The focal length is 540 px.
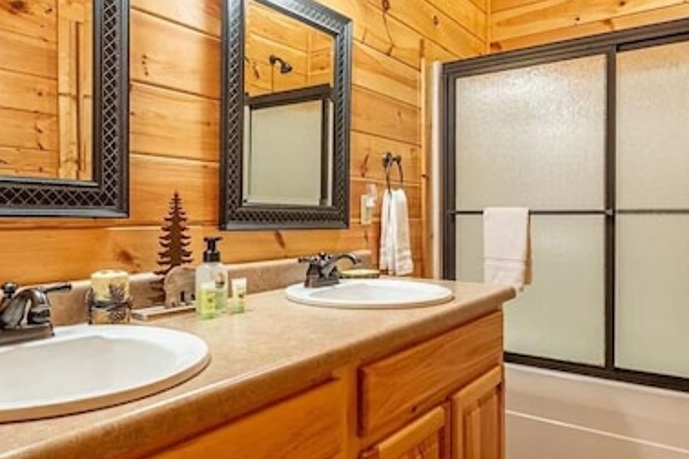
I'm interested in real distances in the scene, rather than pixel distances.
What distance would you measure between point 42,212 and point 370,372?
28.2 inches

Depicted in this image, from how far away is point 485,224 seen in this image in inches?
93.6

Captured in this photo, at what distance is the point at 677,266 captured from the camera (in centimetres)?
212

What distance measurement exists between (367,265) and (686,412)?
126 cm

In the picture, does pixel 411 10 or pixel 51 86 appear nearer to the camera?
pixel 51 86

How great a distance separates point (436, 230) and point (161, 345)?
1.87m

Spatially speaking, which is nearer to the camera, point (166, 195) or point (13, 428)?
point (13, 428)

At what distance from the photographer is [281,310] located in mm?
1257

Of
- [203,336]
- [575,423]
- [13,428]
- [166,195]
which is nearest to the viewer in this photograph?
[13,428]

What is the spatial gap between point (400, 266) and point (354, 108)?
63 centimetres

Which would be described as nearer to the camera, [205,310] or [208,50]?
[205,310]

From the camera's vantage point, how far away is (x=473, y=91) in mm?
2568

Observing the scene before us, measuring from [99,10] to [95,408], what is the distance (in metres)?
0.89

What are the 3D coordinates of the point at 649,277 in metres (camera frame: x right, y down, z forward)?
(1.16, 0.19, 2.16)

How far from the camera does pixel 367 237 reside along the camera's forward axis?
83.0 inches

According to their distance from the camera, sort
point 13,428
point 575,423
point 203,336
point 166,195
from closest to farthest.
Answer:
point 13,428
point 203,336
point 166,195
point 575,423

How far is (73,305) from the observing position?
1056 millimetres

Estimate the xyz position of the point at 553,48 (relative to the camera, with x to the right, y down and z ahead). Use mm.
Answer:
(869, -760, 2390)

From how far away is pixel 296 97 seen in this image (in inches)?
67.6

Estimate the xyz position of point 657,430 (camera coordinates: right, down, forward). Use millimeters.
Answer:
(1146, 748, 2073)

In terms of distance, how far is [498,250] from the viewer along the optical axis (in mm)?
2324

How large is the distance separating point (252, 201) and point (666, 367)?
1.69 m

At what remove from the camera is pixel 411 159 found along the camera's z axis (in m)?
2.43
